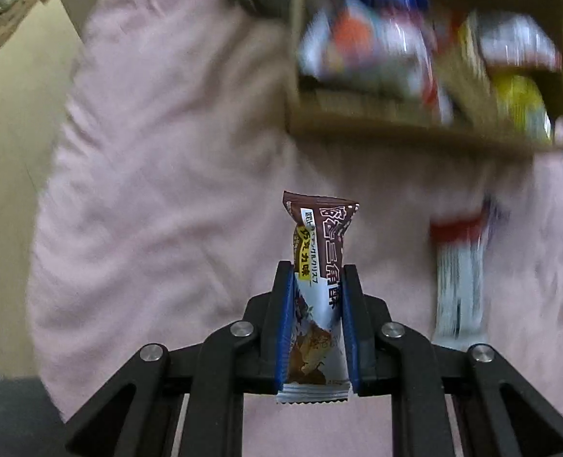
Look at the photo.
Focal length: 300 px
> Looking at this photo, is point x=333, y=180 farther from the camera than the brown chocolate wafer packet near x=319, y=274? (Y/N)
Y
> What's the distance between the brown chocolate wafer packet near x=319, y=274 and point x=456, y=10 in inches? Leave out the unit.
13.0
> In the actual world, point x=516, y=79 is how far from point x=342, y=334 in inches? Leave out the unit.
10.9
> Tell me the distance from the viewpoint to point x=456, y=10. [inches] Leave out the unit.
8.7
